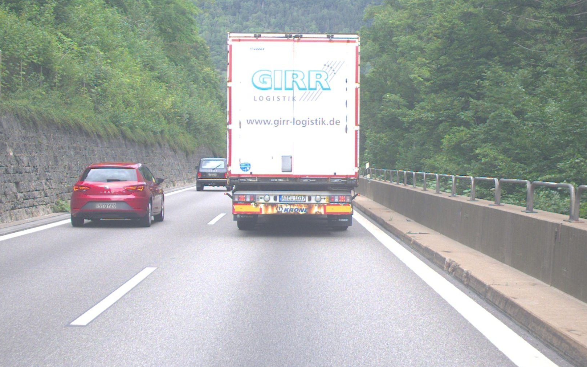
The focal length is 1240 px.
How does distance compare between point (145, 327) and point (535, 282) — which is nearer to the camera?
point (145, 327)

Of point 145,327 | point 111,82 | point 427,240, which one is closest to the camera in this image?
point 145,327

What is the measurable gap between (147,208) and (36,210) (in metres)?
4.82

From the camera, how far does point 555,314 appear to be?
11.0 m

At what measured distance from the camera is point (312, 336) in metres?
10.6

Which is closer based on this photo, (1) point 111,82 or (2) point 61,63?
(2) point 61,63

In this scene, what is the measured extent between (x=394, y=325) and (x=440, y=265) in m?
6.68

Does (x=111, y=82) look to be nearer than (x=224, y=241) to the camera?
No

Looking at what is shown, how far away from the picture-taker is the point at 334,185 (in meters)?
23.6

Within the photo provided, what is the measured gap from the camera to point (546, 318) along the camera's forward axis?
1074 cm

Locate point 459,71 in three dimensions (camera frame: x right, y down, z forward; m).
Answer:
(7.05, -4.75, 52.86)

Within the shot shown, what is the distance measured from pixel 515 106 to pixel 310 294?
3411 cm

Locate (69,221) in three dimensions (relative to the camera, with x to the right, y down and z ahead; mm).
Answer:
(-5089, 867, 28345)

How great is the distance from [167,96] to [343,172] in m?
43.0

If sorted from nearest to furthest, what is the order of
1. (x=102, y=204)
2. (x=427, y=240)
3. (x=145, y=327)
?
1. (x=145, y=327)
2. (x=427, y=240)
3. (x=102, y=204)

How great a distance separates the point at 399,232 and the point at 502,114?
79.9 feet

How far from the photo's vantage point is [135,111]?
51.4 m

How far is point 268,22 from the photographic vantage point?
23194mm

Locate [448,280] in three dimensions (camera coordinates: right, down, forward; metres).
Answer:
(1.95, 1.21, 15.59)

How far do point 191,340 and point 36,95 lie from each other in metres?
24.9

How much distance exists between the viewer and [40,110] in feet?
110

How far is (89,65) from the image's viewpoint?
43.2 metres

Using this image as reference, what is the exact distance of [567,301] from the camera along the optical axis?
39.8 ft
